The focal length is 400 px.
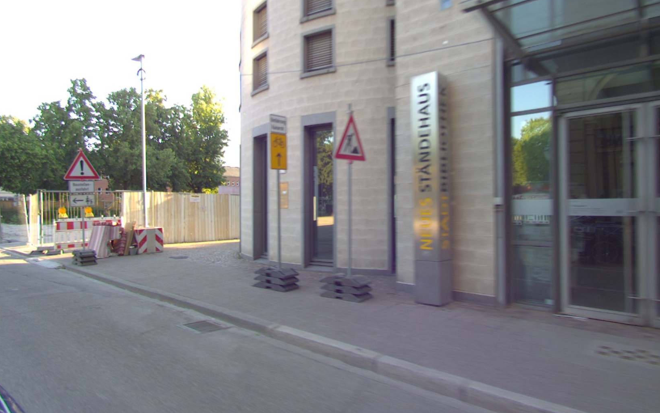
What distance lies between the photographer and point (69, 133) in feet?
134

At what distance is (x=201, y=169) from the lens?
7005cm

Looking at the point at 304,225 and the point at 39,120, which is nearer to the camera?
the point at 304,225

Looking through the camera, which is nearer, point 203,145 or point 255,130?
point 255,130

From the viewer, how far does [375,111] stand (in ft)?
26.6

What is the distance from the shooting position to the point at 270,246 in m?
10.6

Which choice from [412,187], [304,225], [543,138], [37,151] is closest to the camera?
[543,138]

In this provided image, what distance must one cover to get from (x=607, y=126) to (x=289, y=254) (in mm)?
7763

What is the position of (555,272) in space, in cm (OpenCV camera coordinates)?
(301, 85, 548)

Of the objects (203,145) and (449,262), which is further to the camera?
(203,145)

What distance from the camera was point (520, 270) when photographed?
18.9ft

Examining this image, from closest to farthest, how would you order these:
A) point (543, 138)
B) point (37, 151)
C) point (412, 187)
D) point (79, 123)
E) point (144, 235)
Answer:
point (543, 138) < point (412, 187) < point (144, 235) < point (37, 151) < point (79, 123)

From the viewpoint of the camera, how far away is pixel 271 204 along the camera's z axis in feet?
31.0

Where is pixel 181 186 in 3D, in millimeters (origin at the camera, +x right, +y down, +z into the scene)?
(-21989, -2908, 59023)

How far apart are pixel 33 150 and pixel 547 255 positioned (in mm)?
43351

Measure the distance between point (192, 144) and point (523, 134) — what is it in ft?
204

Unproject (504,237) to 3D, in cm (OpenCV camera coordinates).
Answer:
(241, 41, 566)

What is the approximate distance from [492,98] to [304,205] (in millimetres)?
4432

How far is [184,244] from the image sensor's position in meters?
16.3

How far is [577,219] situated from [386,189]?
3.49 meters

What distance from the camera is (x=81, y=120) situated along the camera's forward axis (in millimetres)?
43767

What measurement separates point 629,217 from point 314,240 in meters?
5.68

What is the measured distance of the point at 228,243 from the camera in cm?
1679
